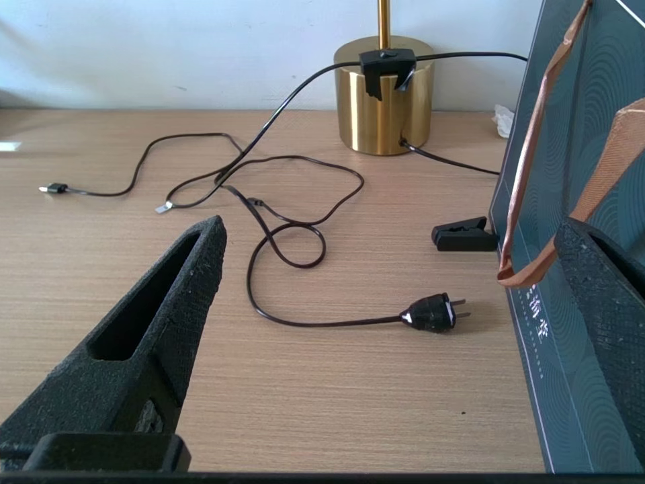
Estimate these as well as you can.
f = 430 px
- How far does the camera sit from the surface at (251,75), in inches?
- 24.3 in
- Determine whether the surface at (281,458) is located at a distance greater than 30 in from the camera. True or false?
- False
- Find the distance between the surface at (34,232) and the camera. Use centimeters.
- 49.2 cm
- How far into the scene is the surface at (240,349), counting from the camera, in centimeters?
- 36.9 cm
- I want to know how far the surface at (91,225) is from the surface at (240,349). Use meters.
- 0.248 m
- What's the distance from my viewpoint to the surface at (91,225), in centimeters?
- 49.4 cm
